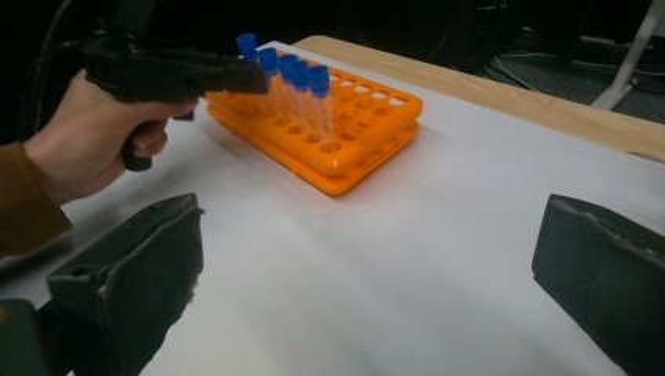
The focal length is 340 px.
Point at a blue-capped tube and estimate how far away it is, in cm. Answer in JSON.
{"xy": [317, 74], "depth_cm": 23.5}
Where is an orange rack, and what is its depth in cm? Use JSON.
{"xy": [377, 112], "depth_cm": 32.1}
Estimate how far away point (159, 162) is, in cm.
38.6
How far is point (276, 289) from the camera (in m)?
0.249
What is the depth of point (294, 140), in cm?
29.9
